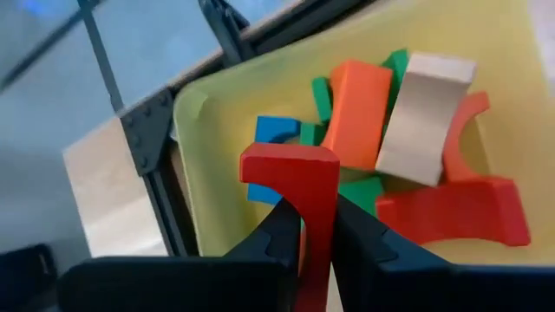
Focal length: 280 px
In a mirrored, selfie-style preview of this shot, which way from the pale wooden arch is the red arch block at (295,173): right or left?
right
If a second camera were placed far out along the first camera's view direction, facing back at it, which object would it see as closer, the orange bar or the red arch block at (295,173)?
the orange bar
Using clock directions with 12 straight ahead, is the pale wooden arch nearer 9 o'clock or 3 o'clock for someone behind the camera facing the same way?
3 o'clock
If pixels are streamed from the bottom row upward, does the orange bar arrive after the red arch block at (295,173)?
yes
